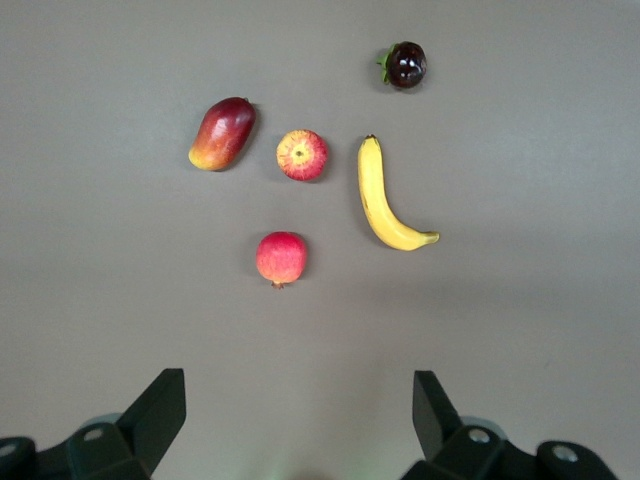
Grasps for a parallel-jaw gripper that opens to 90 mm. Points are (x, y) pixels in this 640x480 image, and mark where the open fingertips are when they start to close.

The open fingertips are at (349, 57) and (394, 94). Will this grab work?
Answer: No

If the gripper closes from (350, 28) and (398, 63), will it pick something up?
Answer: No

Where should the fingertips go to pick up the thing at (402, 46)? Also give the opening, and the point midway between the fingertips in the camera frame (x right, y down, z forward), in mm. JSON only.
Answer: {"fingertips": [[378, 51], [426, 84]], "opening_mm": 85, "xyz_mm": [115, -256, 559]}

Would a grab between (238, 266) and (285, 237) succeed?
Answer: No

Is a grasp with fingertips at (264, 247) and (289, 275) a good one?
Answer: No

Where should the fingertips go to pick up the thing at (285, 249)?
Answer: [[256, 240], [307, 271]]

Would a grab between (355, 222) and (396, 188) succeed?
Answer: Yes

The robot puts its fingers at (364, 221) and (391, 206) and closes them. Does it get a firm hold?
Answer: Yes

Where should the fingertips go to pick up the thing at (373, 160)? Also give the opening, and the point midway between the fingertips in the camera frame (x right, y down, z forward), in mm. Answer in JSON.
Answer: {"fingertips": [[359, 220], [392, 196]], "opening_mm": 62, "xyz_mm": [82, -56, 603]}

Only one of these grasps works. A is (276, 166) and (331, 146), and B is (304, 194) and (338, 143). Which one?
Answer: A

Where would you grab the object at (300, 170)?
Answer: [[285, 181], [321, 130]]

